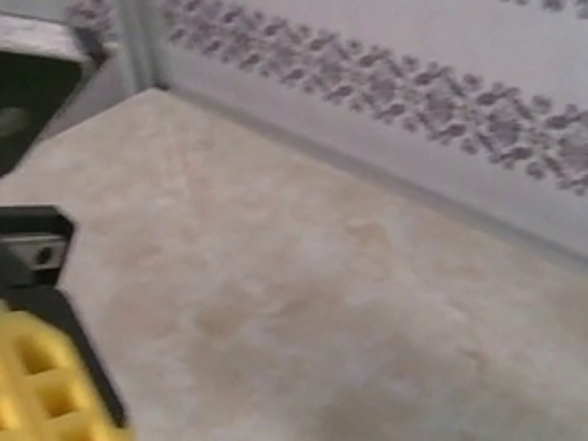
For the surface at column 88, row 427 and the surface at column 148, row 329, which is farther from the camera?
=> The surface at column 148, row 329.
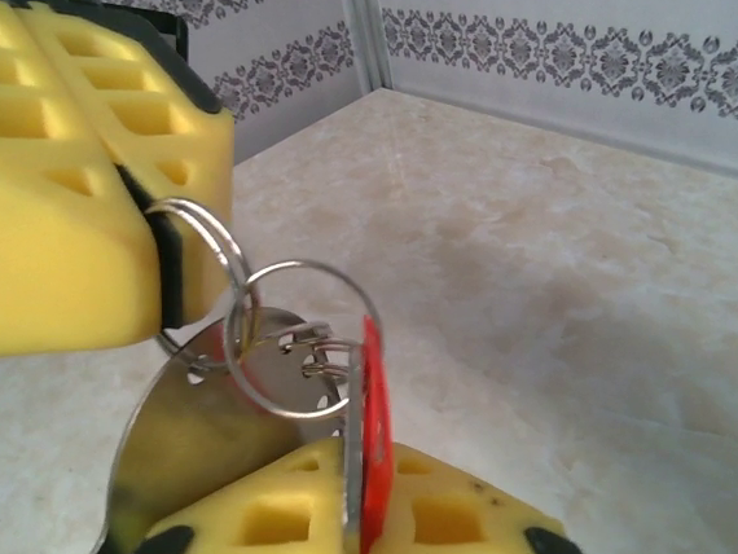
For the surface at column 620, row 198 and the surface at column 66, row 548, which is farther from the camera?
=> The surface at column 620, row 198.
